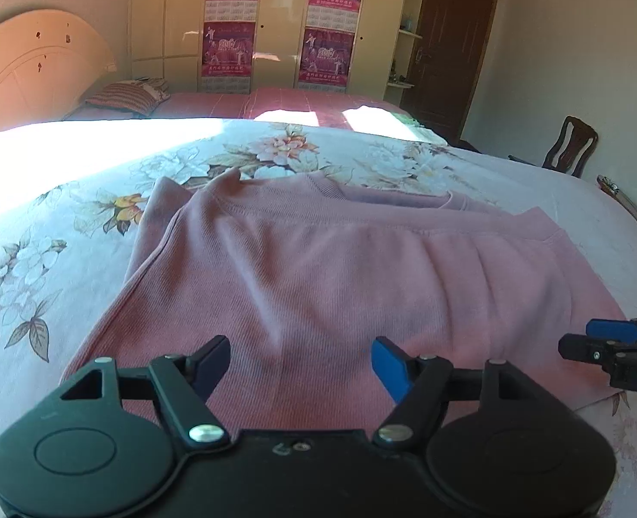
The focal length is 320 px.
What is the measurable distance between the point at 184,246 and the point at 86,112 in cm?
161.4

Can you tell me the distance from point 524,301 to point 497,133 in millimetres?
3316

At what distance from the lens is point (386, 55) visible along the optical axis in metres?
2.187

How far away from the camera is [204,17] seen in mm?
1743

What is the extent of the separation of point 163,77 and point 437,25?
255.6 cm

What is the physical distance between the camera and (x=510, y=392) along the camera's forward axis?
7.8 cm

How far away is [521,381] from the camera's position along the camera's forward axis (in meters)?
0.077

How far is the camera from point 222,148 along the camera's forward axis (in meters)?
0.398

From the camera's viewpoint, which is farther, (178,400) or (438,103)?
(438,103)

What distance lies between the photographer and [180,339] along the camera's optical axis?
18.2 centimetres

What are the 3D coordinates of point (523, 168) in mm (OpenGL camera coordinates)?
(438, 194, -563)

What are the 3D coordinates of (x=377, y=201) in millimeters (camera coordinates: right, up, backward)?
(63, 62, -335)

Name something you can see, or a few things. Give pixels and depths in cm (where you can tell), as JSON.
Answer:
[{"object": "pink knit sweater", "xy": [332, 266], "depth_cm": 24.4}, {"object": "dark door", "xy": [452, 54], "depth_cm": 259.2}, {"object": "striped pillow", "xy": [124, 96], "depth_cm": 129.5}, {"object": "floral bed sheet", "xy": [30, 275], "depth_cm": 19.4}, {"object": "curved headboard", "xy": [30, 81]}, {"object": "wooden chair", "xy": [569, 146]}]

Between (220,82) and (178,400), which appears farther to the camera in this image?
(220,82)

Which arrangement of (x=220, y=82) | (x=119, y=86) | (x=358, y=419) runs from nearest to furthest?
(x=358, y=419), (x=119, y=86), (x=220, y=82)

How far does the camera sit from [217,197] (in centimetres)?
27.3

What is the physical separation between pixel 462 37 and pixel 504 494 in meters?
3.645

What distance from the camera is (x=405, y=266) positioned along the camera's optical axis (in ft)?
0.813
